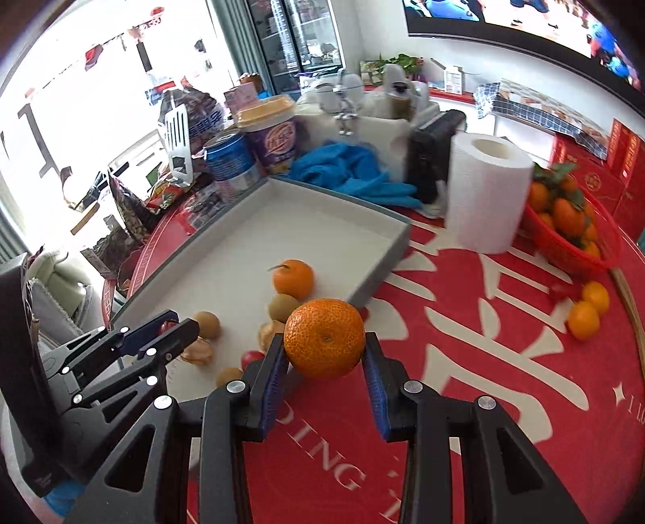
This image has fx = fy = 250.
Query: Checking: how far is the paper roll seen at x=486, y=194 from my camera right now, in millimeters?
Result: The camera is 169 mm from the paper roll seen at x=486, y=194.
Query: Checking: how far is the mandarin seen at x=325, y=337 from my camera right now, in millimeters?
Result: The camera is 101 mm from the mandarin seen at x=325, y=337.
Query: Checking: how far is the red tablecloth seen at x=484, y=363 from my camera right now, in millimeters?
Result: The camera is 152 mm from the red tablecloth seen at x=484, y=363.
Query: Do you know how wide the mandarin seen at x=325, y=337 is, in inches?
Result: Somewhere near 1.4 in.
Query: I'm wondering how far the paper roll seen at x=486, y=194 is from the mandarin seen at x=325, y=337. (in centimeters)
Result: My estimate is 17.8 cm.
